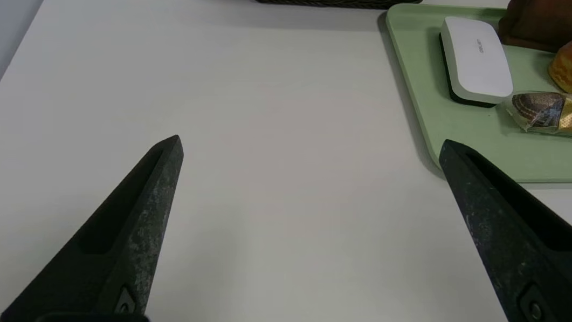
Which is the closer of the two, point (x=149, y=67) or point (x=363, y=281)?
point (x=363, y=281)
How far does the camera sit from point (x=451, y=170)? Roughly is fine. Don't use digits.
twelve centimetres
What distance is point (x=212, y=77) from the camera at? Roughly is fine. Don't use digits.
thirty-six centimetres
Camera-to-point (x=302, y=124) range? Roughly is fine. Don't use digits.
thirty-four centimetres
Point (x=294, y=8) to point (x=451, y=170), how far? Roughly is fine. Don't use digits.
thirty-eight centimetres
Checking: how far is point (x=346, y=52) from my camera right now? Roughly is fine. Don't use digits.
forty centimetres
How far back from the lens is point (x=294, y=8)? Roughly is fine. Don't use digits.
forty-four centimetres
